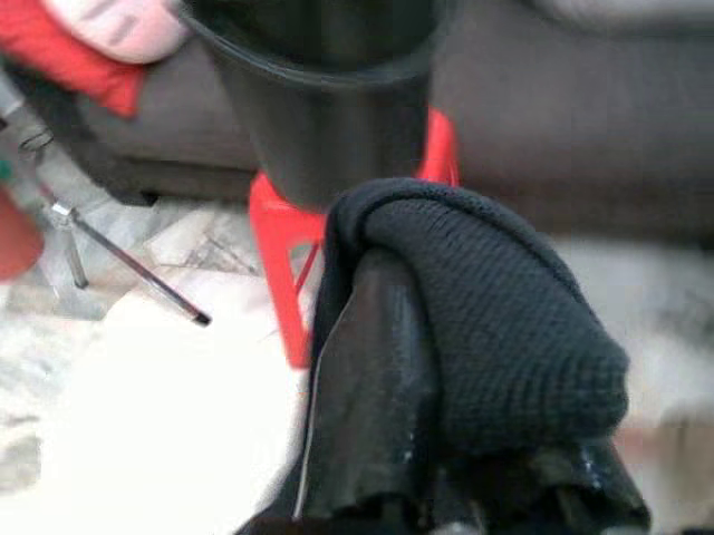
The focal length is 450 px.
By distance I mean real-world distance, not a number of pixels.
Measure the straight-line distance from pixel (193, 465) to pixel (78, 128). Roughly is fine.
About 0.84 metres apart.

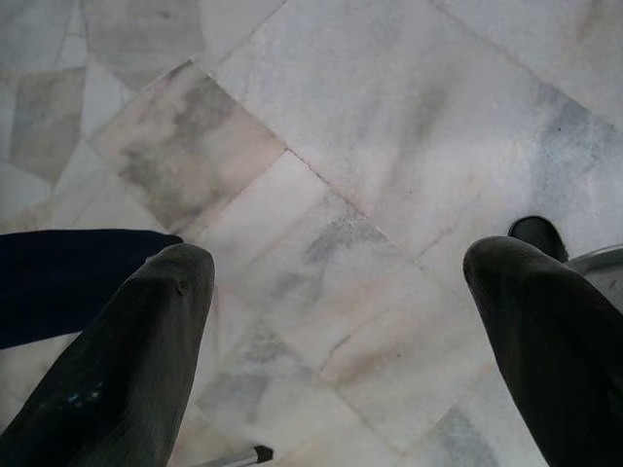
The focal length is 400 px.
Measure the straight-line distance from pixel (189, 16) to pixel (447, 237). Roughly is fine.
About 0.64 metres apart.

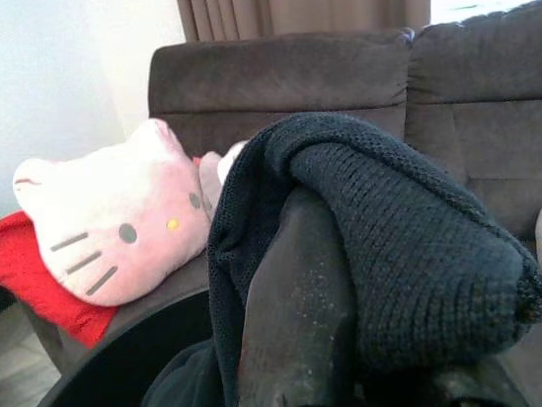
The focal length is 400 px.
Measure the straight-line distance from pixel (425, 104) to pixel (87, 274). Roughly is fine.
About 0.78 metres apart.

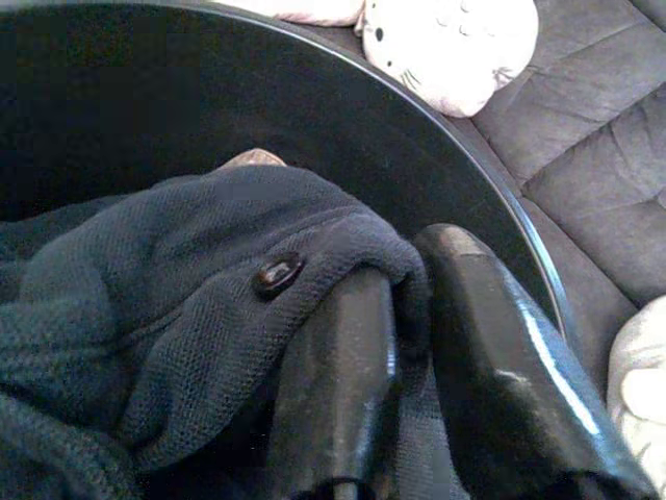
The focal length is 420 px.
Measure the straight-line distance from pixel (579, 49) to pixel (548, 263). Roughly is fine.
About 0.68 metres apart.

